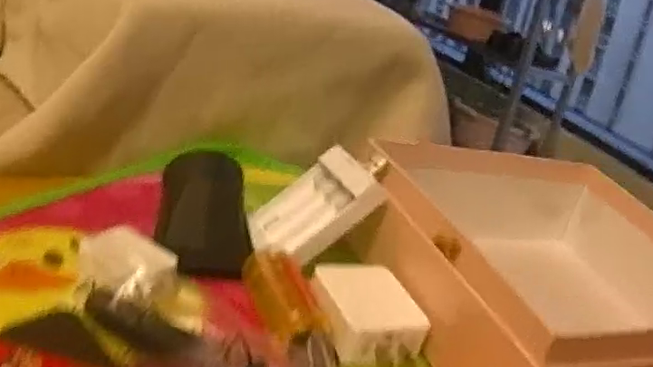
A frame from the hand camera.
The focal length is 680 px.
### Would moving the black cylinder at (202, 214) a bit to the right, as the camera sees it, bring it sideways closer to the white cube at (372, 318)?
yes

### If a robot used the black cylinder at (202, 214)'s position as its estimate of where the white cube at (372, 318) is, which way would that estimate be off in the image, right or left?
left

### If a curtain were drawn across the photo starting from the left edge, would the open pink box at (576, 286) be hidden before the centre is?
no

